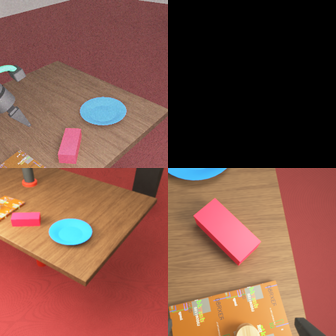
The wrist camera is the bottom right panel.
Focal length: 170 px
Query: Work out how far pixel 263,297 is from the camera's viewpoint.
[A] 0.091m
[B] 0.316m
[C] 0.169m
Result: [B]
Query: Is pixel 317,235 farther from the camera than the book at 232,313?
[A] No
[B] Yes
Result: [B]
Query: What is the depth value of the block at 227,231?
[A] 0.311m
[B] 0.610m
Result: [A]
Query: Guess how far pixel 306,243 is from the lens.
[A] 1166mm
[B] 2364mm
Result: [A]
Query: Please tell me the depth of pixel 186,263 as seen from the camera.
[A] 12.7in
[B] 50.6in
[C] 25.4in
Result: [A]
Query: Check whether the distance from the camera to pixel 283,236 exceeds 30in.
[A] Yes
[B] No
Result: [B]
